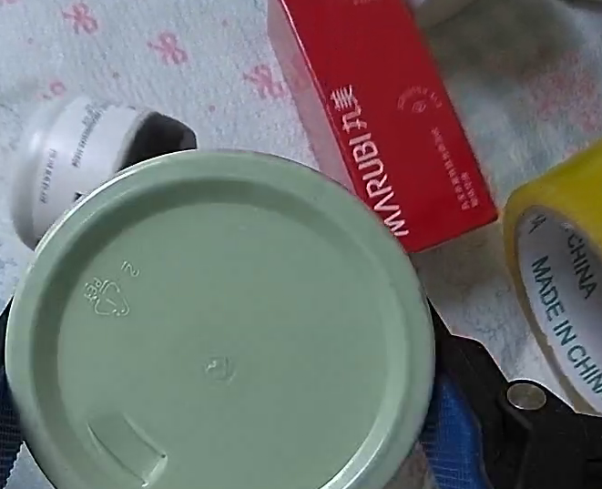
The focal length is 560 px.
Q: Please determine how far apart point (325, 264) and point (454, 228) are. Answer in millimetres.
A: around 89mm
Q: Please determine how far apart point (372, 426) and point (233, 25) are. Answer in millimetres.
A: around 171mm
Q: Please determine how far apart point (486, 448) and point (302, 481) are. Answer in millimetres.
A: around 29mm
Q: Which is nearer in depth, point (372, 426) or point (233, 25)?
A: point (372, 426)
Q: What's the camera's distance to point (454, 228), in millimetres?
A: around 166mm
Q: depth of point (325, 264)
Answer in millimetres.
A: around 89mm
Q: Give the depth of point (302, 481) relative to the camera. Answer in millimetres.
A: around 84mm
